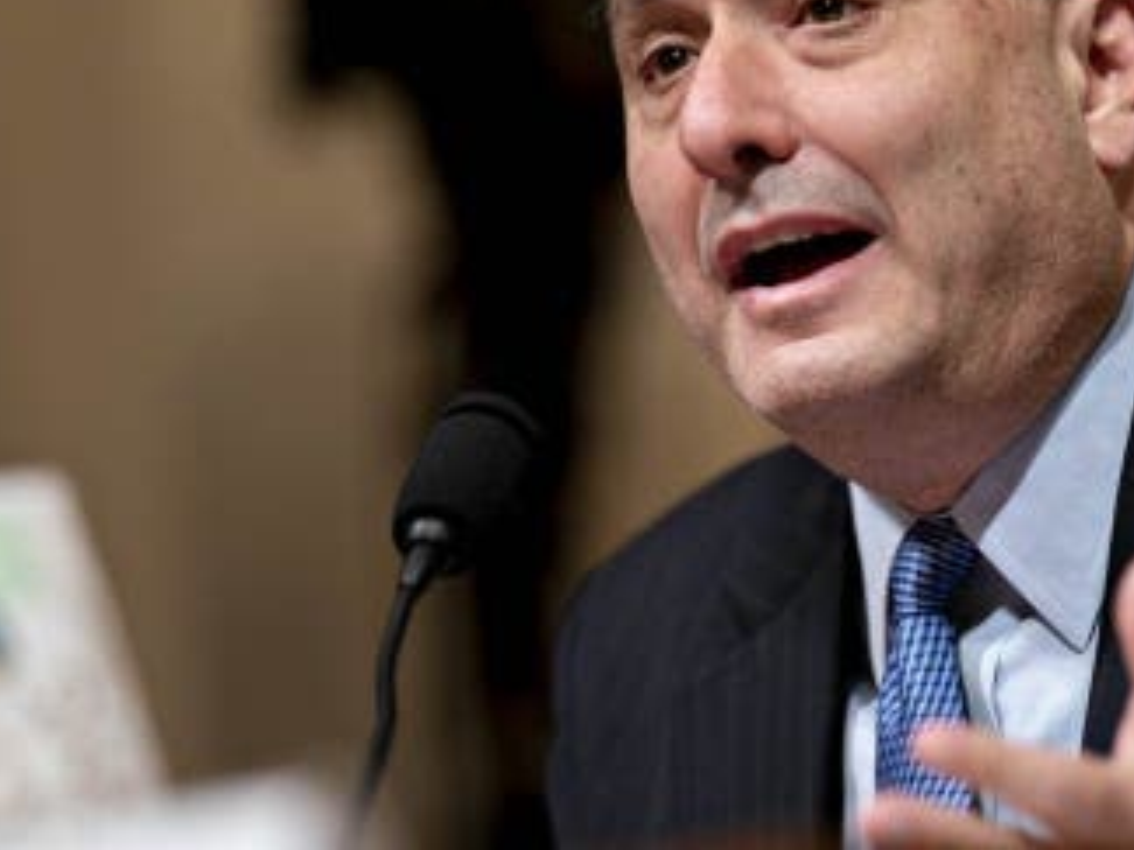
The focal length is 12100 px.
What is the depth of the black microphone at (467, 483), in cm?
348.3
